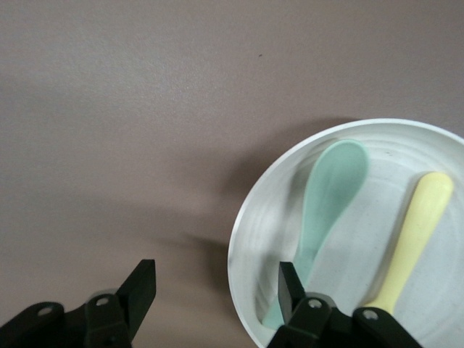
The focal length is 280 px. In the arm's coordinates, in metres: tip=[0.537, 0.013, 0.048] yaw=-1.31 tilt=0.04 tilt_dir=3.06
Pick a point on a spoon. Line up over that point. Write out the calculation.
Spoon: at (338, 173)
Going straight down, the gripper lands at: (221, 248)
Gap right in the picture ≈ 0.083 m
Gap up in the picture ≈ 0.059 m
Picture right, in the arm's axes = (cos(yaw), sin(yaw)) = (cos(-1.31), sin(-1.31)) = (0.258, -0.966)
Picture up, in the arm's axes = (-sin(yaw), cos(yaw)) = (0.966, 0.258)
Move = gap right · picture right + gap up · picture up = 0.083 · (0.258, -0.966) + 0.059 · (0.966, 0.258) = (0.078, -0.065) m
Goal = tip + move = (0.537, 0.013) + (0.078, -0.065) = (0.615, -0.052) m
Length of the move = √(0.078² + (-0.065)²) = 0.102 m
Lined up already (within 0.02 m)? 0.102 ≥ 0.02, so no
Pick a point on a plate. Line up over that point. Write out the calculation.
Plate: at (407, 148)
Going straight down, the gripper lands at: (221, 248)
Gap right in the picture ≈ 0.136 m
Gap up in the picture ≈ 0.075 m
Picture right, in the arm's axes = (cos(yaw), sin(yaw)) = (cos(-1.31), sin(-1.31)) = (0.258, -0.966)
Picture up, in the arm's axes = (-sin(yaw), cos(yaw)) = (0.966, 0.258)
Move = gap right · picture right + gap up · picture up = 0.136 · (0.258, -0.966) + 0.075 · (0.966, 0.258) = (0.108, -0.112) m
Goal = tip + move = (0.537, 0.013) + (0.108, -0.112) = (0.645, -0.099) m
Length of the move = √(0.108² + (-0.112)²) = 0.156 m
Lined up already (within 0.02 m)? 0.156 ≥ 0.02, so no
